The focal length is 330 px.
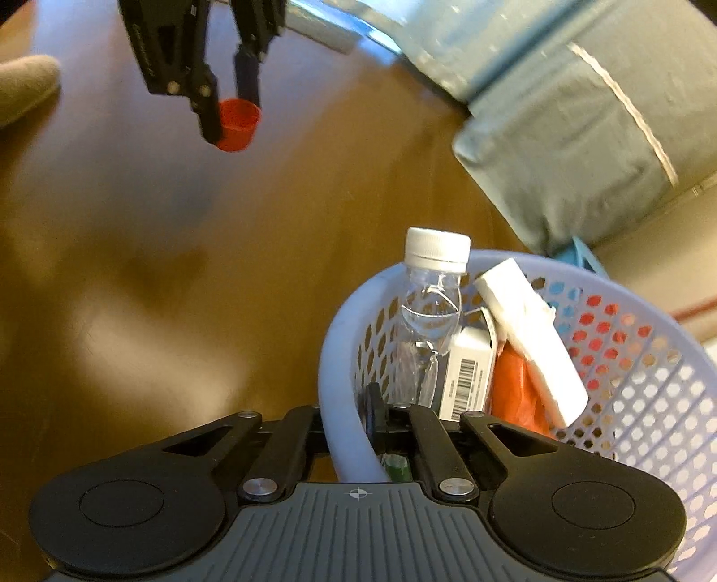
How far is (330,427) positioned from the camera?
0.09m

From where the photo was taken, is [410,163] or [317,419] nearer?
[317,419]

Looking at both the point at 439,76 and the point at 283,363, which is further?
the point at 439,76

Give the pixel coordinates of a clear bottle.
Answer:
(430, 323)

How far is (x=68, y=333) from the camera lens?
0.596 feet

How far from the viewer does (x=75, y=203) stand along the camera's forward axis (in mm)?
212

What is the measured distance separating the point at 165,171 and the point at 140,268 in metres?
0.11

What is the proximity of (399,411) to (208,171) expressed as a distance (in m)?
0.31

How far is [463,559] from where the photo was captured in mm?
39

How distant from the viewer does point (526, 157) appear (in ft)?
1.89

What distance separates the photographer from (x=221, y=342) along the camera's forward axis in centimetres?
24.8

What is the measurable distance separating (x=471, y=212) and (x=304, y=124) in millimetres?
330

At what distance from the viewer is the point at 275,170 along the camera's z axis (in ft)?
1.15

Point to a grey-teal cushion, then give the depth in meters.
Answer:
(560,134), 0.512 meters

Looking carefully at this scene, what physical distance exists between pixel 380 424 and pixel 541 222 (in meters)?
0.69

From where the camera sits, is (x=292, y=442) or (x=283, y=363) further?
(x=283, y=363)

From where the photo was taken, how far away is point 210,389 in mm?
230

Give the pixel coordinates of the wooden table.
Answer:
(135,269)

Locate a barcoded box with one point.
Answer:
[469,372]

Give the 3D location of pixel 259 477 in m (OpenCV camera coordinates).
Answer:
(-0.018, 0.032, 0.061)

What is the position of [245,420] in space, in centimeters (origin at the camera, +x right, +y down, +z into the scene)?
(-2.8, 2.7, 8.6)
